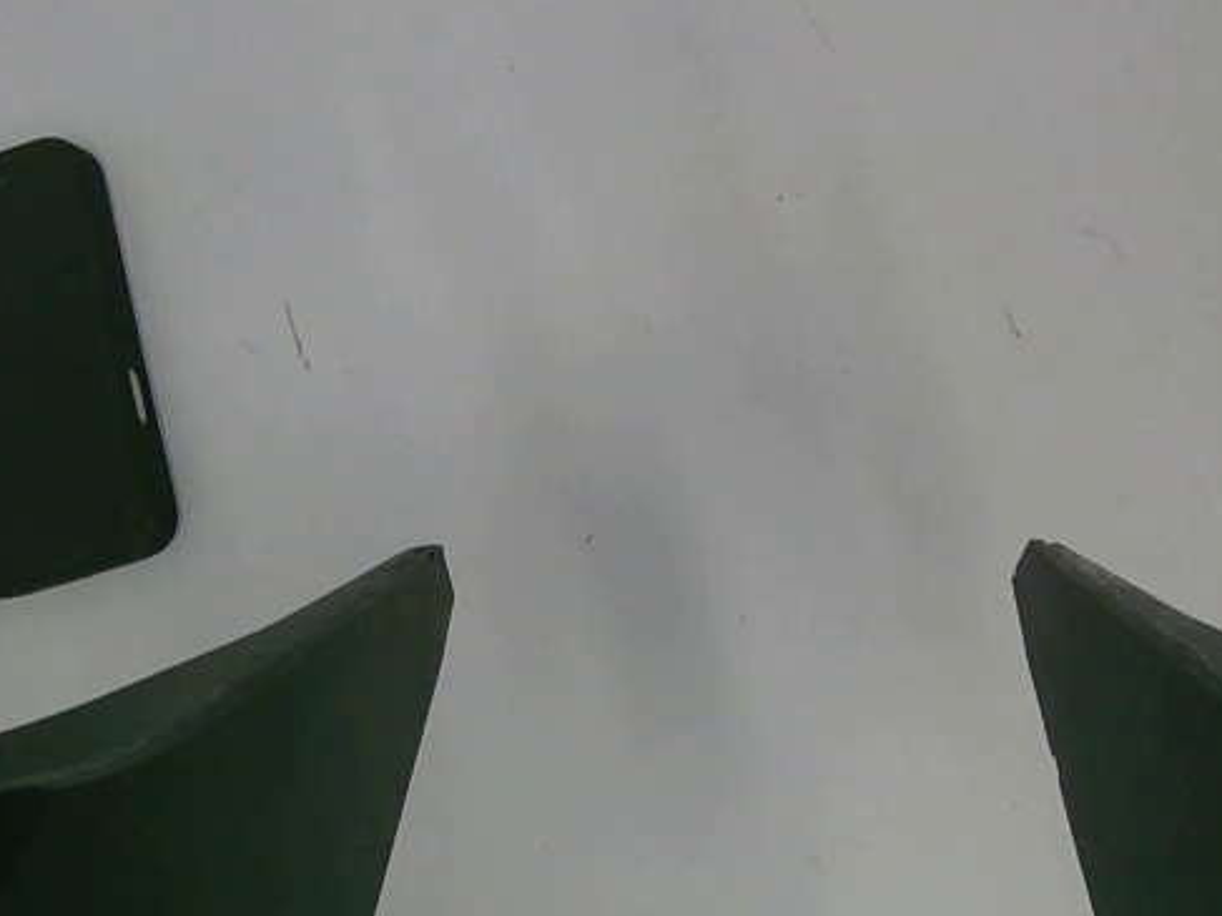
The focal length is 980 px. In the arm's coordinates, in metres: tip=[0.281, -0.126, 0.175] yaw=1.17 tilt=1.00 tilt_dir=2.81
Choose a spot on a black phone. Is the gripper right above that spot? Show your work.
Black phone: at (46, 432)
Spot straight below the gripper: (789, 554)
Error right in the image: about -0.251 m
Error up in the image: about 0.041 m
Image right, in the arm's axes = (cos(yaw), sin(yaw)) = (cos(1.17), sin(1.17)) = (0.390, 0.921)
Image up, in the arm's axes = (-sin(yaw), cos(yaw)) = (-0.921, 0.390)
Move = error right * image right + error up * image up = -0.251 * (0.390, 0.921) + 0.041 * (-0.921, 0.390) = (-0.136, -0.215) m
Goal = tip + move = (0.281, -0.126) + (-0.136, -0.215) = (0.145, -0.341) m
Length of the move = sqrt((-0.136)^2 + (-0.215)^2) = 0.254 m
Lined up (within 0.02 m)? 0.254 >= 0.02, so no
